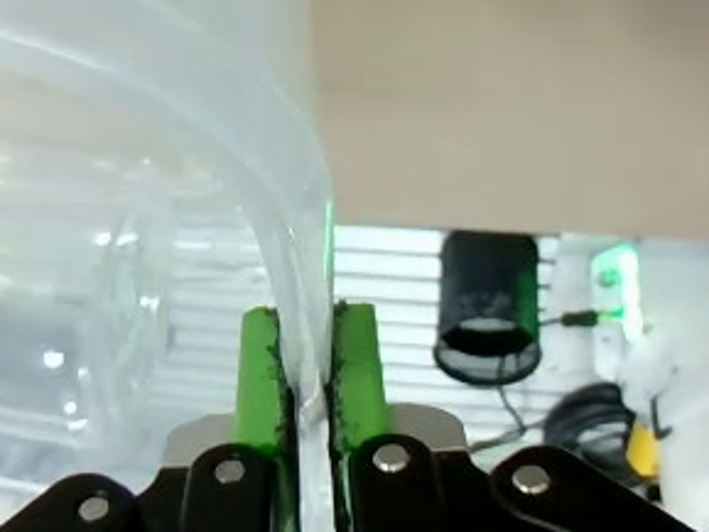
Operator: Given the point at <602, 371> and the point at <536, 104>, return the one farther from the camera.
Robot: point at <602, 371>
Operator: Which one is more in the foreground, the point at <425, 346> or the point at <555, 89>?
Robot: point at <555, 89>
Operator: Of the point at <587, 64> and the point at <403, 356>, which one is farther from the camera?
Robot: point at <403, 356>
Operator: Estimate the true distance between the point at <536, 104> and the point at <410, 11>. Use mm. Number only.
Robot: 79
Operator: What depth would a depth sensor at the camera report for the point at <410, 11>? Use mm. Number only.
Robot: 387
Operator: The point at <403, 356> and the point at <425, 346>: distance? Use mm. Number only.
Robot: 28
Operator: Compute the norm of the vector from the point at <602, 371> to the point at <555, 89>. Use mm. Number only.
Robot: 412
